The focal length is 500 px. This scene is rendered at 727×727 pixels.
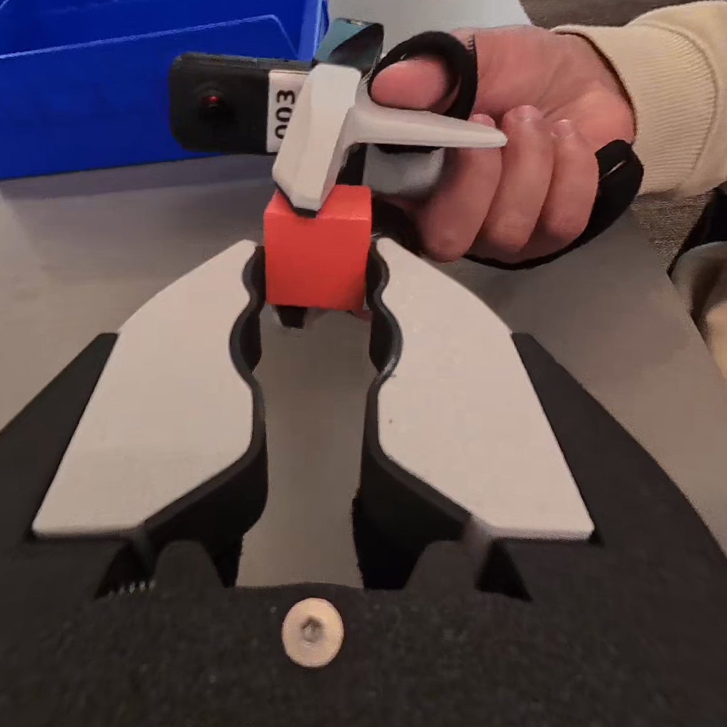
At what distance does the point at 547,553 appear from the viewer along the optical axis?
0.218ft

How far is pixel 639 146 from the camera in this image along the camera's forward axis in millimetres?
231

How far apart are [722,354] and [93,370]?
369mm

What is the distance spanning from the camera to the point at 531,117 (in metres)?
0.175

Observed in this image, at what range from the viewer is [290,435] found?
0.811ft

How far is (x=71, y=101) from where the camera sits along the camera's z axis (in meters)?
0.301

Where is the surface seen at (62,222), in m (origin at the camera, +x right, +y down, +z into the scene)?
(-0.223, -0.106, 0.338)

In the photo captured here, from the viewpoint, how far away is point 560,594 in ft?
0.206

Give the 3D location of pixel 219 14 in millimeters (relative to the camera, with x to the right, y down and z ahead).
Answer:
(-138, -337, 421)

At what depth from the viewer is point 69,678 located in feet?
0.161

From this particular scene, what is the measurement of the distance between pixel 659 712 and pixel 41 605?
6.1 centimetres

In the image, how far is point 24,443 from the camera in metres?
0.071

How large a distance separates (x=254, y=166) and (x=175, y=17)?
0.228m

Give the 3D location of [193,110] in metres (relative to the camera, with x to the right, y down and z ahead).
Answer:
(-0.081, -0.121, 0.215)

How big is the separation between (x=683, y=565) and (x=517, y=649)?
2.6 centimetres

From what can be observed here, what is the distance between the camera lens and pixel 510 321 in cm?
26.9
